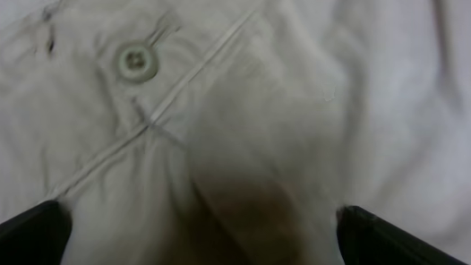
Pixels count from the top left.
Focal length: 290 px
find the forward offset of the cloth at (329,83) from the fingertips along the approach axis
Use mm.
=> 39 mm
Check: the cloth at (329,83) lies to the left of the end effector? Yes or no?
=> no
Vertically, in the gripper's view, how far is the cloth at (329,83) from the jaws' center line? Use mm.
=> up 32 mm
